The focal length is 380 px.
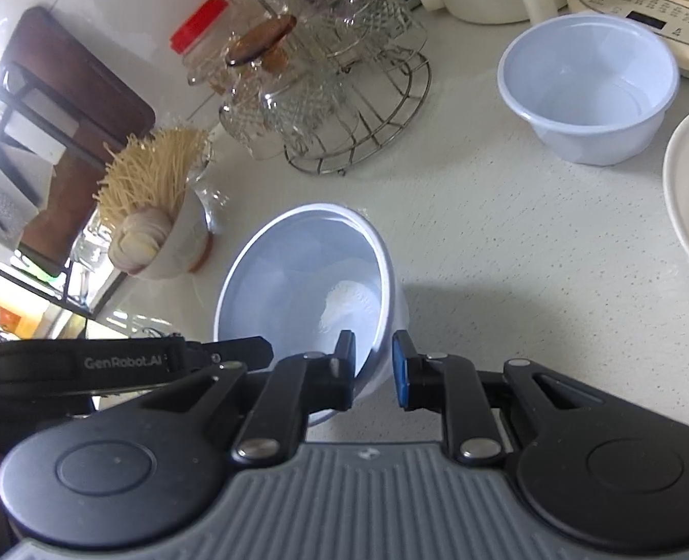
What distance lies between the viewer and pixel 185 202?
343mm

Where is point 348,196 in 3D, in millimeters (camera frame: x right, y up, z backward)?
(3, 68, -305)

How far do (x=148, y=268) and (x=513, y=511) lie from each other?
371mm

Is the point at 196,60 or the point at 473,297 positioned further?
the point at 196,60

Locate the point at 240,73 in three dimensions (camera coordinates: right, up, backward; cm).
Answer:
(-8.4, 15.8, -25.5)

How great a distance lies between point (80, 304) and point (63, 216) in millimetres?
161

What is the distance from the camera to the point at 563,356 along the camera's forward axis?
0.169 m

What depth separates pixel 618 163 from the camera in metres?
0.180

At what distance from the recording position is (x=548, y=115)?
0.219m

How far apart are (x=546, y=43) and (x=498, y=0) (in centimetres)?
10.2

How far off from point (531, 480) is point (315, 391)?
0.059 metres

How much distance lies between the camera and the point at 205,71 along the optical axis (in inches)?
10.86

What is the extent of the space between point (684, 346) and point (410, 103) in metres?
0.280

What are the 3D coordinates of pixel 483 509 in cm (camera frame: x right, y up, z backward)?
(1.8, -3.2, -4.3)

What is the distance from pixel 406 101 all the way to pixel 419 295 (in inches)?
7.18

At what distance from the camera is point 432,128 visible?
280 mm

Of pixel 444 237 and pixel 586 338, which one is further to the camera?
pixel 444 237

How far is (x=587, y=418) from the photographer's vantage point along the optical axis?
0.189 ft

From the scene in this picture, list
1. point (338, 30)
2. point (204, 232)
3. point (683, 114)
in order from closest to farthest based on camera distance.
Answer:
1. point (683, 114)
2. point (338, 30)
3. point (204, 232)

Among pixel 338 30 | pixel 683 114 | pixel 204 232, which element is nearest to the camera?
pixel 683 114

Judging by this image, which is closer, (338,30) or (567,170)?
(567,170)

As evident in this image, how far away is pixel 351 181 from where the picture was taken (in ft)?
1.014

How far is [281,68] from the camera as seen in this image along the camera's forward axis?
0.239 m
